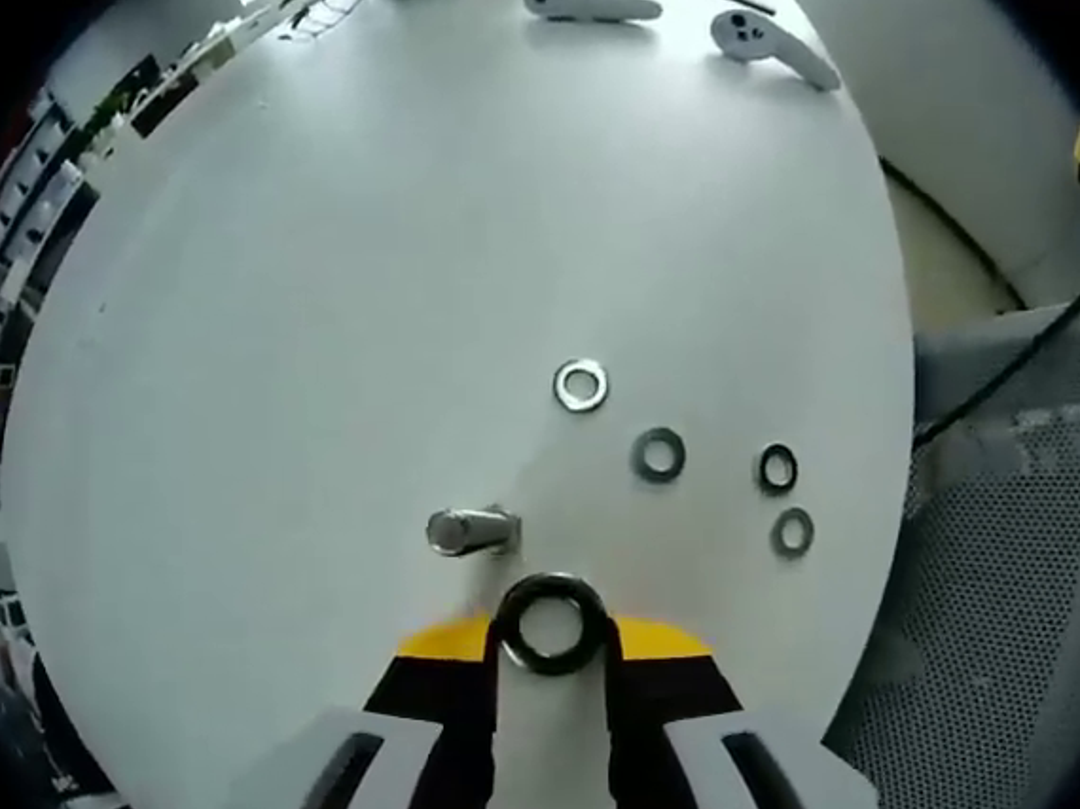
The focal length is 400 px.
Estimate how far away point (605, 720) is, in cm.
11.8
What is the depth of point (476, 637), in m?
0.09
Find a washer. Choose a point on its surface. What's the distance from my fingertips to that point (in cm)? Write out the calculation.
Where the fingertips would meet: pixel (537, 599), depth ≈ 12.4 cm
Washer: pixel (588, 368), depth ≈ 14.3 cm
Ahead = object depth - fingertip depth = 14.3 - 12.4 = 1.9 cm
Right of the fingertips ≈ 1.8 cm
Down from the fingertips ≈ -7.8 cm
Total distance = √(ahead² + right² + down²) = √(1.9² + 1.8² + (-7.8)²) = 8.2 cm
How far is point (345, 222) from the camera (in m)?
0.17
